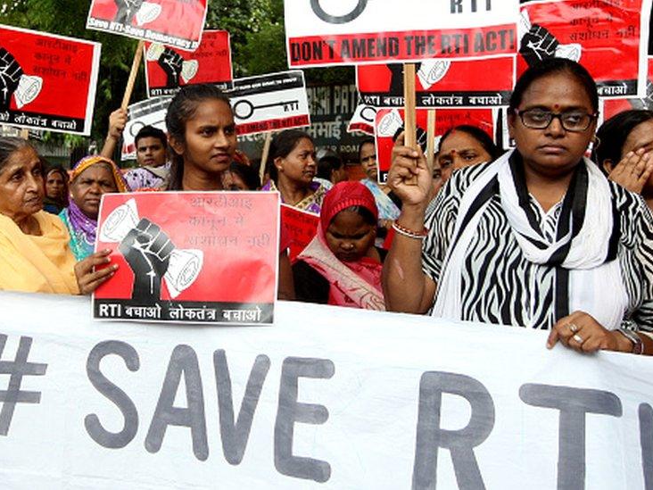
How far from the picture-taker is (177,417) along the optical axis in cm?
298

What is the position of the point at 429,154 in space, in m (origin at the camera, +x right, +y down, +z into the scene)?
(0.36, -0.31, 3.61)

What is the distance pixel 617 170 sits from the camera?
12.0ft

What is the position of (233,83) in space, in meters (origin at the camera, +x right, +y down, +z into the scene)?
(-0.62, -1.08, 6.95)

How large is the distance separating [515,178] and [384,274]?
442 mm

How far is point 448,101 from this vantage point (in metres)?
4.73

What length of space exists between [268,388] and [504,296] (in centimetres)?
71

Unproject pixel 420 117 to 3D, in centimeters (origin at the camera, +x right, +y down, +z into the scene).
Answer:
(60, -81, 665)

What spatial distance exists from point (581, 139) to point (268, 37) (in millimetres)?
14108

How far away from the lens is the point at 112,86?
53.9ft

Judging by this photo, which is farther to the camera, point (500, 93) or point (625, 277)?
point (500, 93)

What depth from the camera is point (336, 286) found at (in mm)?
4287

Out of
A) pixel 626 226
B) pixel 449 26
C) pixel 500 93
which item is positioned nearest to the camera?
pixel 626 226

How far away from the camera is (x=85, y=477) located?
3.03 metres

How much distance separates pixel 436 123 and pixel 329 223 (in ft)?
6.95

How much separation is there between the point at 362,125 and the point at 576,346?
5431 mm

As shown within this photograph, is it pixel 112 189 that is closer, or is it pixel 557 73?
pixel 557 73

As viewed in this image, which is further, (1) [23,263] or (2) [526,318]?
(1) [23,263]

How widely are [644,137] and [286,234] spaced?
1351 millimetres

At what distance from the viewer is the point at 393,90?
16.9 ft

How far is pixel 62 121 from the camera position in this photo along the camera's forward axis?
554 cm

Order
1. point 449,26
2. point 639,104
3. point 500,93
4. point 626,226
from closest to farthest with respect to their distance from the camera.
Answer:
point 626,226
point 449,26
point 500,93
point 639,104

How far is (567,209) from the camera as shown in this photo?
8.89 ft
